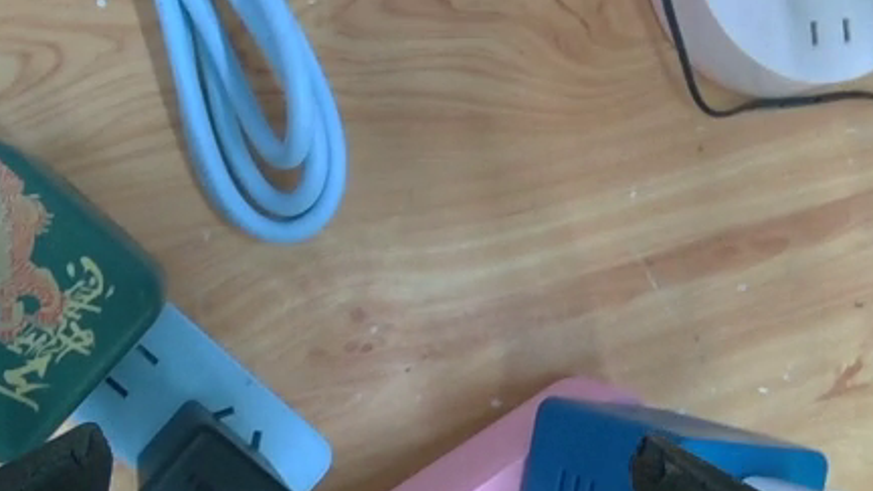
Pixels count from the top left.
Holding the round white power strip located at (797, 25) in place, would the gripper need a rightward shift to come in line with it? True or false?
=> True.
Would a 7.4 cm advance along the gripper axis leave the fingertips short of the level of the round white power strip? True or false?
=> True.
